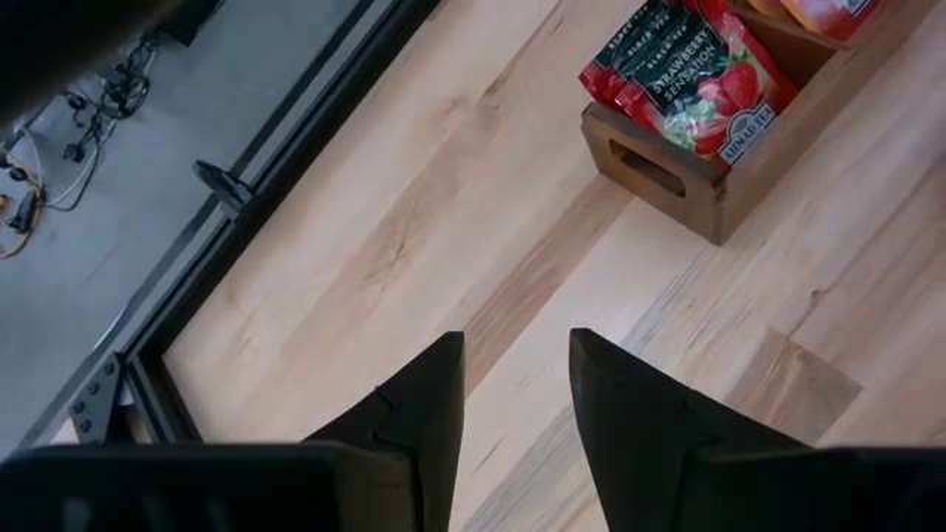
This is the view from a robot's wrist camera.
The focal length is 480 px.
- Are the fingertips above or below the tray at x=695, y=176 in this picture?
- The fingertips appear below the tray at x=695, y=176 in the picture.
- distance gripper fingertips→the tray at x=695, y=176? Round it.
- That's about 0.12m.
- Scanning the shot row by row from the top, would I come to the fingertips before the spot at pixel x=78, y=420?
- Yes.
